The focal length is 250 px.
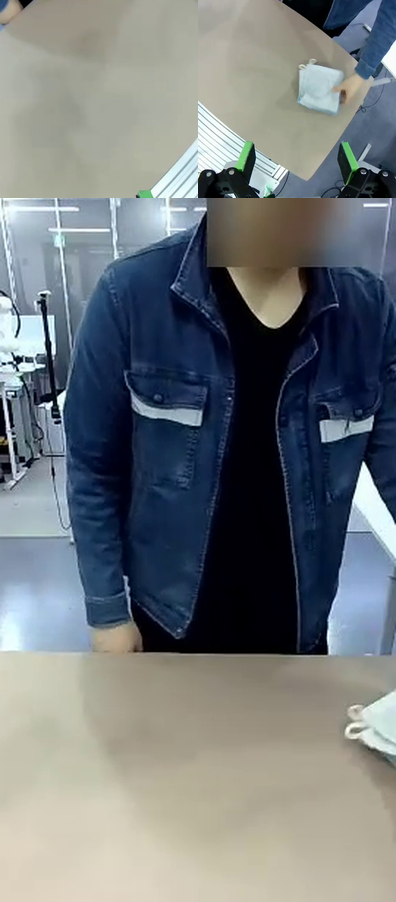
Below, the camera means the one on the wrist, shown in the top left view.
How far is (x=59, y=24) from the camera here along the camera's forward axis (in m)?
0.691

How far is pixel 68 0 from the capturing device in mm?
712

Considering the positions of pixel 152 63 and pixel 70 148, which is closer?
pixel 70 148

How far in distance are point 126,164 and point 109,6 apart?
43.2 centimetres

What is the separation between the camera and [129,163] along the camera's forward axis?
1.898 feet

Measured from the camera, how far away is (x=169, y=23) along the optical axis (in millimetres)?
668

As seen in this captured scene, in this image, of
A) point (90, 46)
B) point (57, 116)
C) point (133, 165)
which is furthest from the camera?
point (90, 46)

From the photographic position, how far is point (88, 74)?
643 mm

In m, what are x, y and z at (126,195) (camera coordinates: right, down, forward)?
(0.068, 0.222, 0.558)

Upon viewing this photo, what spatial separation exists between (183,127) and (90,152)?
9.17 inches

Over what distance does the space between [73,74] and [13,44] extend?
20.7 centimetres

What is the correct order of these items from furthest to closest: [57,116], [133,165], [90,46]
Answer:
[90,46] → [57,116] → [133,165]

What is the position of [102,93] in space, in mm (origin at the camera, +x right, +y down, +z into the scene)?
(8, -13, 628)

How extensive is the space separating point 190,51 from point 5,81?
503 millimetres

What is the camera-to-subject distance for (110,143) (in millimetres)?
594

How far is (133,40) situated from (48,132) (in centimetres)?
32.6

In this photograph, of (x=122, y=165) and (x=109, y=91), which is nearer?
(x=122, y=165)

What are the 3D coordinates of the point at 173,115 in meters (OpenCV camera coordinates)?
(0.182, 0.037, 0.601)

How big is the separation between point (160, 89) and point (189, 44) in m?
0.158

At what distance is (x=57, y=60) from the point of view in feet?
2.168

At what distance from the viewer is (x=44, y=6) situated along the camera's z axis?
0.713m

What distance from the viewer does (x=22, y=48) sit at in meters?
0.680

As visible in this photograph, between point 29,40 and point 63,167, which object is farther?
point 29,40
